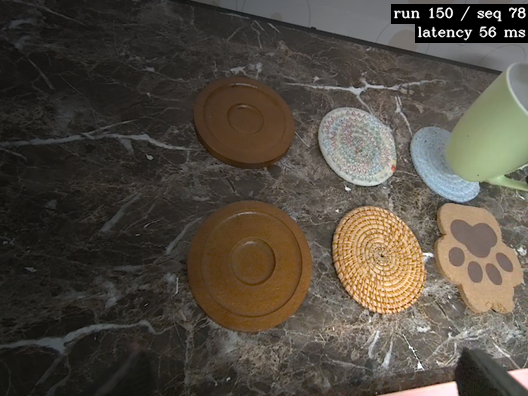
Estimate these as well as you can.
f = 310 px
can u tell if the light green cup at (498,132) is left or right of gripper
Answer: right
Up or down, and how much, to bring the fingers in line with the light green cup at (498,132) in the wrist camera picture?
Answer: up 0.2 cm
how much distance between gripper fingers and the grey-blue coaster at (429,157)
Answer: 36.7 cm
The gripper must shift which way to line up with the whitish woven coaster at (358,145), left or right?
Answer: right
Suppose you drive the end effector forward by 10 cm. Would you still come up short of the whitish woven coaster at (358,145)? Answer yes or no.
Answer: yes
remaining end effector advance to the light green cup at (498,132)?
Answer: 23.1 cm
